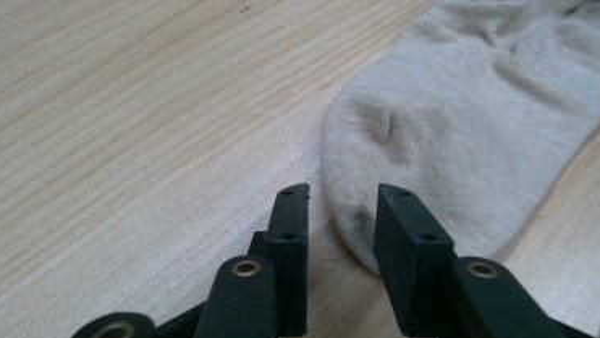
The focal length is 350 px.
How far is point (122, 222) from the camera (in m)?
0.12
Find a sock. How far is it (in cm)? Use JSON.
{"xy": [461, 122], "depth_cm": 11.1}
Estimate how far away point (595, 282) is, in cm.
10.6
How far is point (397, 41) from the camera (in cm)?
15.6
